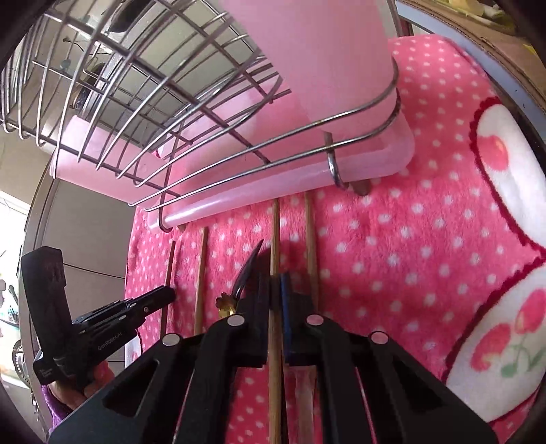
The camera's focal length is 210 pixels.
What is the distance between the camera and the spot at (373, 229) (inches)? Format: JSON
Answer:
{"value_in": 5}
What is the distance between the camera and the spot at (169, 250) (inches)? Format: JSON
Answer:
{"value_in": 9}
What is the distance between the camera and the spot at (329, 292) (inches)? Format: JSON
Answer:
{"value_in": 5}
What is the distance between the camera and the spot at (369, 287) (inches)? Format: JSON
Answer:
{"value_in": 4}
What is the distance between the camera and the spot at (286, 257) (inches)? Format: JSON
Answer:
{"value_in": 6}
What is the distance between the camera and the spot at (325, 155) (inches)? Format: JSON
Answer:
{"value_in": 4}
